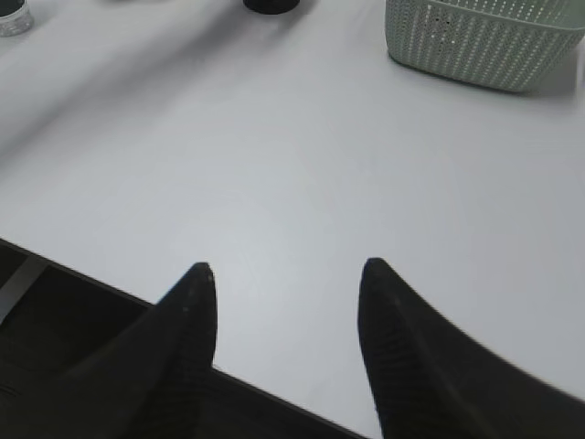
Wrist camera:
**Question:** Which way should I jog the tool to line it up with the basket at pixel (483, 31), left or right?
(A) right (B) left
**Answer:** A

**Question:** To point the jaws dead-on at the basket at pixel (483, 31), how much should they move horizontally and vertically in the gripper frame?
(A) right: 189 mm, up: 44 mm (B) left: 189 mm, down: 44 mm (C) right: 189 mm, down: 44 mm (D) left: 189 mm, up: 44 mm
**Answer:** A

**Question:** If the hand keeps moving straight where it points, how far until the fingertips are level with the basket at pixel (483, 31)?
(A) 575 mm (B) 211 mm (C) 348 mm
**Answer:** C

